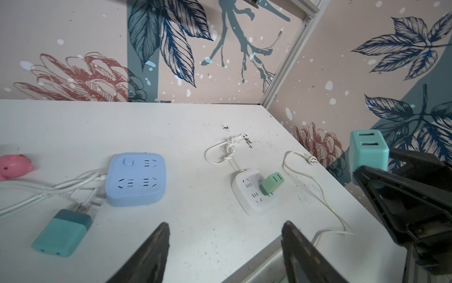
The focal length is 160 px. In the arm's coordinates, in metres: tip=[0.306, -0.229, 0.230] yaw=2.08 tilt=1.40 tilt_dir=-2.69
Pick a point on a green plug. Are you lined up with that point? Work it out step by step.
Green plug: at (271, 183)
Where the gripper would land if lowered vertically: below the picture
Error right in the picture ≈ 0.169 m
Error up in the picture ≈ 0.183 m
Picture right, in the arm's axes = (cos(yaw), sin(yaw)) = (cos(2.08), sin(2.08)) = (-0.487, 0.873)
Picture up, in the arm's axes = (-sin(yaw), cos(yaw)) = (-0.873, -0.487)
Move = error right × picture right + error up × picture up = 0.169 × (-0.487, 0.873) + 0.183 × (-0.873, -0.487) = (-0.242, 0.058) m
New position = tip + move = (0.306, -0.229) + (-0.242, 0.058) = (0.064, -0.171) m
Distance to move = √((-0.242)² + 0.058²) = 0.249 m
Lined up (within 0.02 m)? 0.249 ≥ 0.02, so no
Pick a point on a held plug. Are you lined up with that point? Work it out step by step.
Held plug: at (367, 149)
Where the gripper would land if lowered vertically: below the picture
Error right in the picture ≈ 0.132 m
Error up in the picture ≈ 0.070 m
Picture right, in the arm's axes = (cos(yaw), sin(yaw)) = (cos(2.08), sin(2.08)) = (-0.487, 0.873)
Picture up, in the arm's axes = (-sin(yaw), cos(yaw)) = (-0.873, -0.487)
Move = error right × picture right + error up × picture up = 0.132 × (-0.487, 0.873) + 0.070 × (-0.873, -0.487) = (-0.125, 0.081) m
New position = tip + move = (0.306, -0.229) + (-0.125, 0.081) = (0.181, -0.148) m
Distance to move = √((-0.125)² + 0.081²) = 0.149 m
Lined up (within 0.02 m)? 0.149 ≥ 0.02, so no
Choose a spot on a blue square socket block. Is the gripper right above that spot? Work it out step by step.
Blue square socket block: at (135, 179)
Where the gripper would land if lowered vertically: below the picture
Error right in the picture ≈ -0.104 m
Error up in the picture ≈ 0.148 m
Picture right, in the arm's axes = (cos(yaw), sin(yaw)) = (cos(2.08), sin(2.08)) = (-0.487, 0.873)
Picture up, in the arm's axes = (-sin(yaw), cos(yaw)) = (-0.873, -0.487)
Move = error right × picture right + error up × picture up = -0.104 × (-0.487, 0.873) + 0.148 × (-0.873, -0.487) = (-0.079, -0.163) m
New position = tip + move = (0.306, -0.229) + (-0.079, -0.163) = (0.227, -0.392) m
Distance to move = √((-0.079)² + (-0.163)²) = 0.181 m
Lined up (within 0.02 m)? 0.181 ≥ 0.02, so no
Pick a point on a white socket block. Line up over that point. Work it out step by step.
White socket block: at (249, 190)
Where the gripper would land if lowered vertically: below the picture
Error right in the picture ≈ 0.134 m
Error up in the picture ≈ 0.184 m
Picture right, in the arm's axes = (cos(yaw), sin(yaw)) = (cos(2.08), sin(2.08)) = (-0.487, 0.873)
Picture up, in the arm's axes = (-sin(yaw), cos(yaw)) = (-0.873, -0.487)
Move = error right × picture right + error up × picture up = 0.134 × (-0.487, 0.873) + 0.184 × (-0.873, -0.487) = (-0.226, 0.027) m
New position = tip + move = (0.306, -0.229) + (-0.226, 0.027) = (0.080, -0.202) m
Distance to move = √((-0.226)² + 0.027²) = 0.228 m
Lined up to begin with (within 0.02 m)? 0.228 ≥ 0.02, so no
